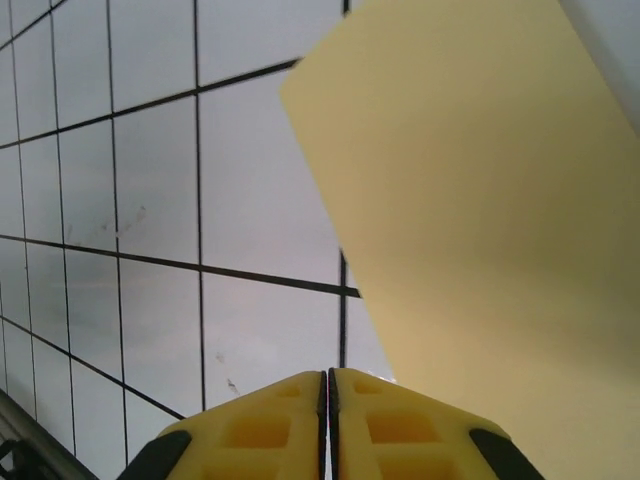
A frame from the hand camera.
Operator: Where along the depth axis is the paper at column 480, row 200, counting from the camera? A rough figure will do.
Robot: Close to 5 in.
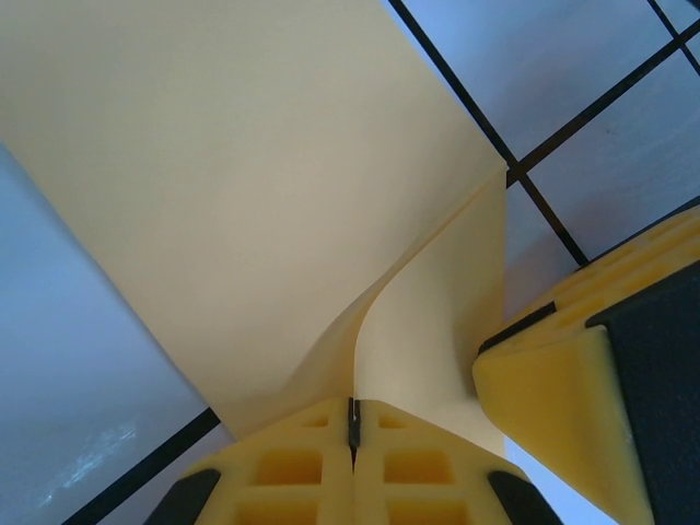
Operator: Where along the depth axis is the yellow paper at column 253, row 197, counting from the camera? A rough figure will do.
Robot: Close to 4 in.
